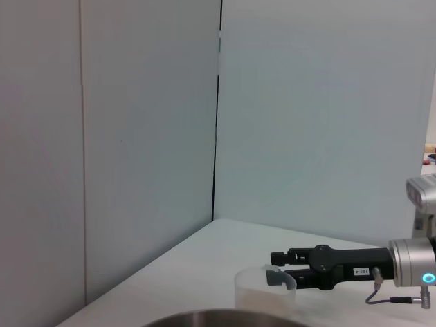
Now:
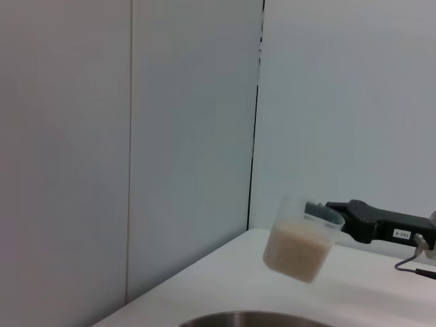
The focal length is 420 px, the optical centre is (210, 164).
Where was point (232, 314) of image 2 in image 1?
[191, 314]
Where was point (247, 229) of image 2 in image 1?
[212, 219]
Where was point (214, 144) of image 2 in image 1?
[175, 135]
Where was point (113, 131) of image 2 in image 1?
[64, 124]
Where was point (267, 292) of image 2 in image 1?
[232, 284]
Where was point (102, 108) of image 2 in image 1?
[49, 101]
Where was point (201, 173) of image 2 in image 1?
[162, 165]
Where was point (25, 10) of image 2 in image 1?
out of view
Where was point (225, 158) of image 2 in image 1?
[187, 149]
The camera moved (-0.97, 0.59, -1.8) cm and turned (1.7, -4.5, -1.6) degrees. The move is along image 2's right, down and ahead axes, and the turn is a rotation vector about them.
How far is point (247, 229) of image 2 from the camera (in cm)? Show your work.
In image 1: (212, 219)
Lens distortion: small
Corrected for the turn = (212, 219) rotated by (-1.7, 4.5, 1.6) degrees = (243, 232)
Shift in x = 243 - 247 = -4 px, too small to triangulate
Estimated depth ≈ 95.6 cm
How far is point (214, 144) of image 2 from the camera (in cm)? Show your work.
In image 1: (175, 135)
Lens distortion: small
Corrected for the turn = (175, 135) rotated by (-1.7, 4.5, 1.6) degrees = (209, 147)
Shift in x = 209 - 214 = -5 px, too small to triangulate
Estimated depth ≈ 76.7 cm
